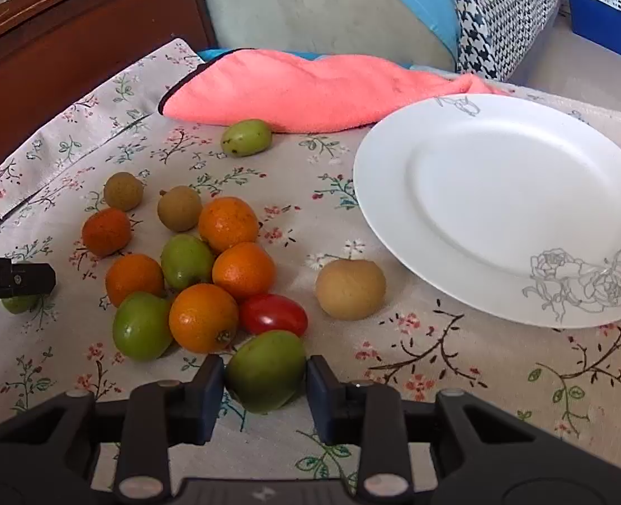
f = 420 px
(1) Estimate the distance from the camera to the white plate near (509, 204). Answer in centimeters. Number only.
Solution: 22.3
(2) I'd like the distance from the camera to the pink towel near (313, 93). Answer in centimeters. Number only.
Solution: 30.7
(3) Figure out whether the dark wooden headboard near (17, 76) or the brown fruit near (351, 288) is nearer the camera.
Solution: brown fruit
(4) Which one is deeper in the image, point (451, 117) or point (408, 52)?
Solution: point (408, 52)
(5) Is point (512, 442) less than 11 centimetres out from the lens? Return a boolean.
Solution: True
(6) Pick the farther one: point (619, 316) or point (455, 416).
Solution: point (619, 316)
